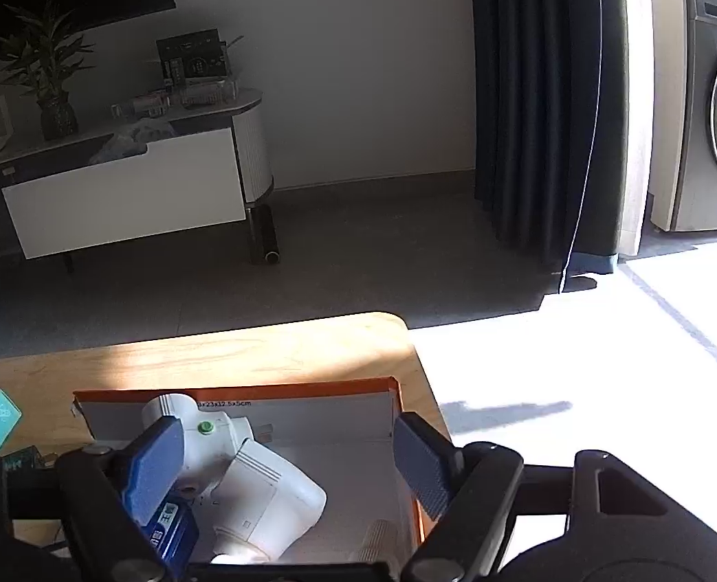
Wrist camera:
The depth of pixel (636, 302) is 1123 mm.
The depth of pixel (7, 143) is 1232 mm.
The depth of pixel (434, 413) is 349 mm.
